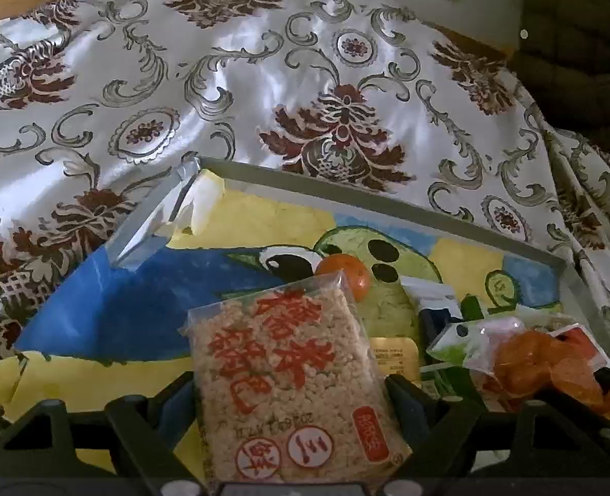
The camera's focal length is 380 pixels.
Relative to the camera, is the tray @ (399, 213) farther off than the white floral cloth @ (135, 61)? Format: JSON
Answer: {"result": false}
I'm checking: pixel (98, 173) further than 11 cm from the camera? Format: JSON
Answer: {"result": true}
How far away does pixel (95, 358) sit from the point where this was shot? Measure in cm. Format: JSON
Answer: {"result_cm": 15.4}
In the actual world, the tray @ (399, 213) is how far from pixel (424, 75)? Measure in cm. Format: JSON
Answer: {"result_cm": 28.3}
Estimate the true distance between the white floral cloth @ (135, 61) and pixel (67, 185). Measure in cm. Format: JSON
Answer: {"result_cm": 19.7}
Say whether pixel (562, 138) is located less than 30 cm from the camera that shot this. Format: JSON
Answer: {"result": false}
